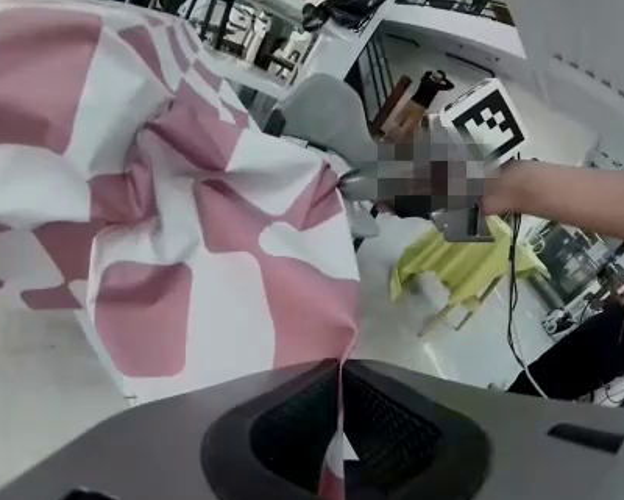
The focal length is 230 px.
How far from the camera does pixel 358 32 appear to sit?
89.7 cm

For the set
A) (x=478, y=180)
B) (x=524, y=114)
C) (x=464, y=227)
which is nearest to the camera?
(x=478, y=180)

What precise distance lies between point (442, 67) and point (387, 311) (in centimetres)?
512.2

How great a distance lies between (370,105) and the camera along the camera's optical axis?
4.241 m

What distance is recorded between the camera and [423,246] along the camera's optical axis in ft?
4.007

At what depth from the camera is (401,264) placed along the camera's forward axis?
4.315 ft

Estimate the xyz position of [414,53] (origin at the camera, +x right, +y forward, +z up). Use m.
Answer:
(2.164, 3.954, 4.340)

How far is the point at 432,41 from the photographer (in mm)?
3526

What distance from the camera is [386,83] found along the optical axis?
3.892 m

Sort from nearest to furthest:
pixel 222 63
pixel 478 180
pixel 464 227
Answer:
pixel 478 180 → pixel 464 227 → pixel 222 63

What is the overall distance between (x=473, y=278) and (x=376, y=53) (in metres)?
5.200

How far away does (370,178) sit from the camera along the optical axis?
0.743 ft

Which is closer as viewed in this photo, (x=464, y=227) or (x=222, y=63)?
(x=464, y=227)

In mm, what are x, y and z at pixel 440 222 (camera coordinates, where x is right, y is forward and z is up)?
(142, 237, 30)

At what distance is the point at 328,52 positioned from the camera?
46.72 inches

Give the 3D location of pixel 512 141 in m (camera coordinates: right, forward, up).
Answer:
(0.174, 0.152, 0.096)

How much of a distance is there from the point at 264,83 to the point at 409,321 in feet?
4.909

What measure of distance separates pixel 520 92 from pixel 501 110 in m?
5.004

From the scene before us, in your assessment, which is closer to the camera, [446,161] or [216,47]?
[446,161]

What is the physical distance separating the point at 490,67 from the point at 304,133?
4.774 meters

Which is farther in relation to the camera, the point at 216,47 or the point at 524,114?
the point at 524,114

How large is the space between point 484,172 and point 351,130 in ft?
2.764

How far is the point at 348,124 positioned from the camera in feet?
2.924
